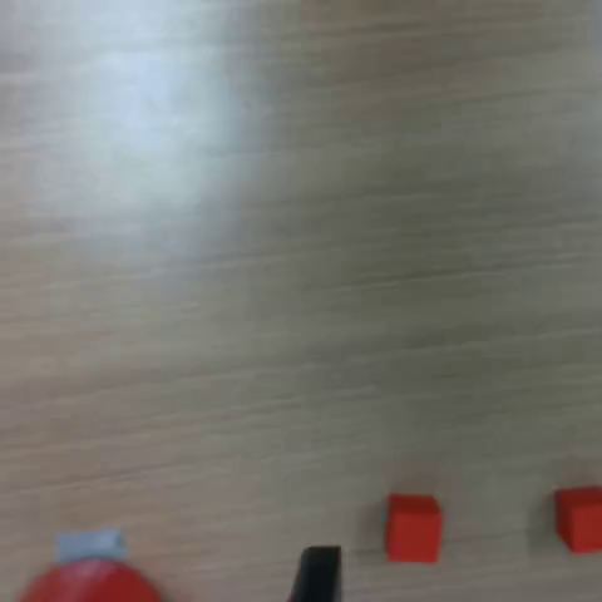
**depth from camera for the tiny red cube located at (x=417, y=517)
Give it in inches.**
approx. 15.2 inches

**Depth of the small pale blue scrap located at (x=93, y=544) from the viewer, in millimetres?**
approx. 395 millimetres

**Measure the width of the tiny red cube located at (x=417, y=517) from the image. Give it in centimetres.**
approx. 2.7 centimetres

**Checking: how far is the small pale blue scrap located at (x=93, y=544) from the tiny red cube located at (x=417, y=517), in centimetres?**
approx. 16.6 centimetres

